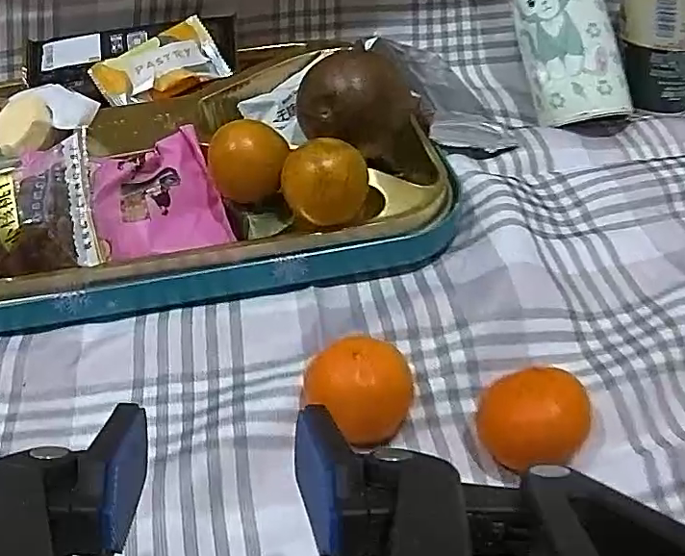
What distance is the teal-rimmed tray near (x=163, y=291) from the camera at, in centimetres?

About 31.6 centimetres

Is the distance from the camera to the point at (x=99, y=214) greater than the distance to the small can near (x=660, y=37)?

No

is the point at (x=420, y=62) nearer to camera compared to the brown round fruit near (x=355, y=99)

No

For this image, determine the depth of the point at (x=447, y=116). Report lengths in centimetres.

About 39.5 centimetres

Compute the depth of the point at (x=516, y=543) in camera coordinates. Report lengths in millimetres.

About 97 millimetres

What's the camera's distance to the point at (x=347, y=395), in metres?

About 0.260 metres

